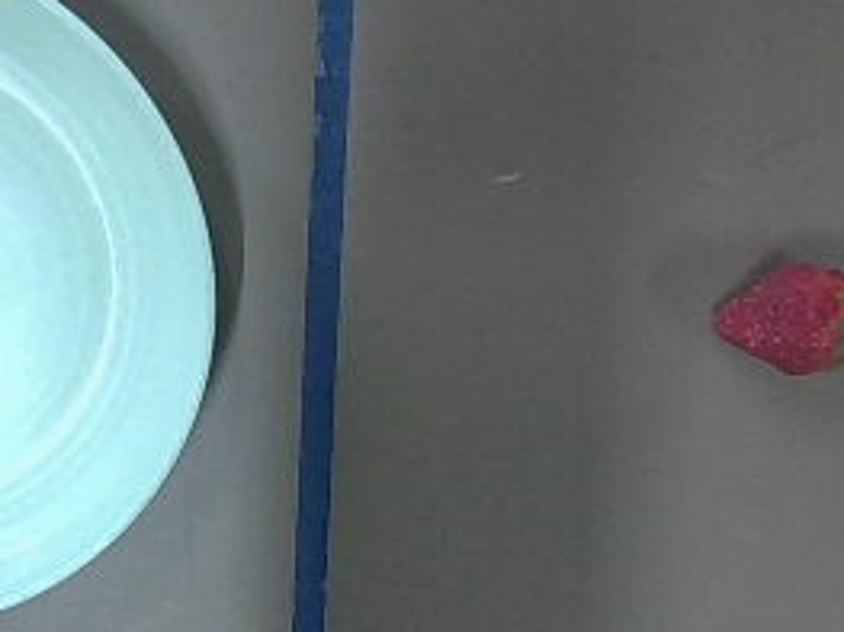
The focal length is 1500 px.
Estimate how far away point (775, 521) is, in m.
0.449
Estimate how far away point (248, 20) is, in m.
0.413
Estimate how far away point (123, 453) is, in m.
0.429
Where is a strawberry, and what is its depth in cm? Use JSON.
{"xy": [800, 319], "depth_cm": 40.6}
